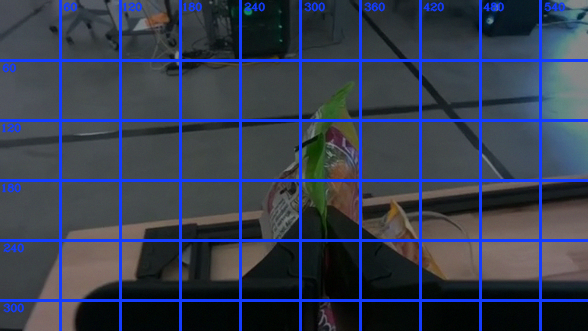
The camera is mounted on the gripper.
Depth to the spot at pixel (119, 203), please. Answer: 1.55 meters.
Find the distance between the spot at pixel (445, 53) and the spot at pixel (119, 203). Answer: 2.98 meters.
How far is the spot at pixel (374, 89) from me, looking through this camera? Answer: 2.35 meters.
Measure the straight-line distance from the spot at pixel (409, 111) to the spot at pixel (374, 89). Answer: 0.36 meters.
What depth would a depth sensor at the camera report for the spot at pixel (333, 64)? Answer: 2.66 meters.
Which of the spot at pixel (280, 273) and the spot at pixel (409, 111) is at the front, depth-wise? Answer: The spot at pixel (280, 273).
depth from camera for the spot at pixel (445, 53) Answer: 2.83 meters.
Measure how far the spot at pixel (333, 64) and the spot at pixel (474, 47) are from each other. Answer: 1.51 meters.
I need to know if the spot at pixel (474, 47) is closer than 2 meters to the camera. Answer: No.
